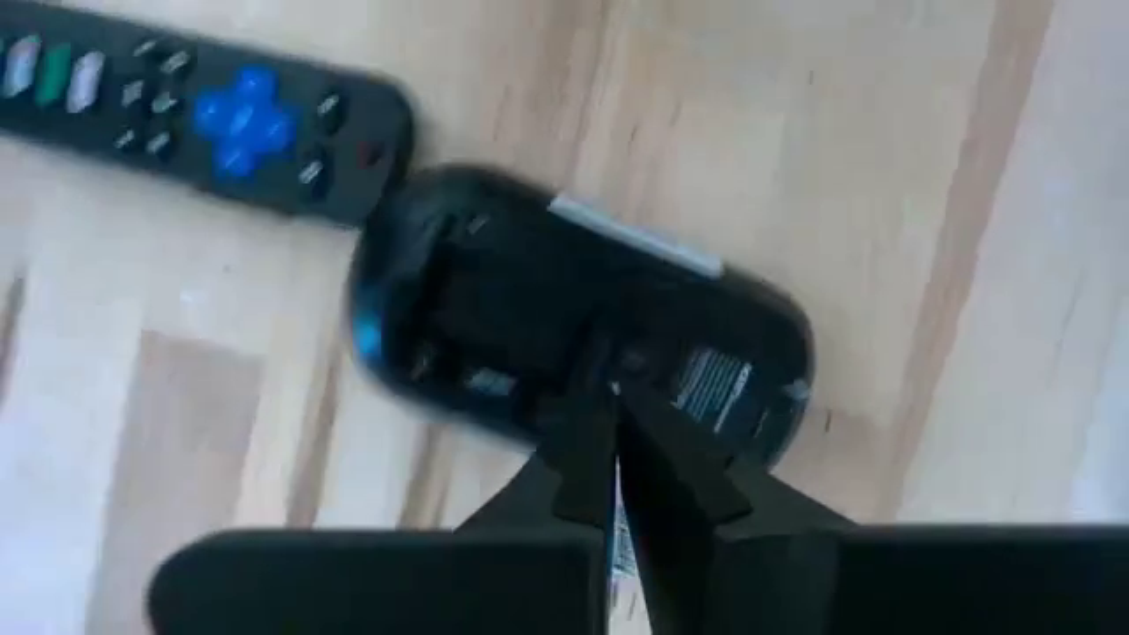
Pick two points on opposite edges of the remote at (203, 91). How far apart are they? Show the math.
Real size ≈ 3.8 cm
Endpoints: (184, 180), (215, 41)
Size in pixels = √((215 − 184)² + (180 − 41)²) = 142 px
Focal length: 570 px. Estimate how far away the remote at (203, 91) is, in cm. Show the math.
Depth = focal length × real size ÷ size in pixels = 570 × 3.8 ÷ 142 = 15.3 cm
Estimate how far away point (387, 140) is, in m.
0.146
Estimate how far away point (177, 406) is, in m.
0.174
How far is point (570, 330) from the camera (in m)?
0.131
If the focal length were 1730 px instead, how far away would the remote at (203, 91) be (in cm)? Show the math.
Depth = focal length × real size ÷ size in pixels = 1730 × 3.8 ÷ 142 = 46.3 cm
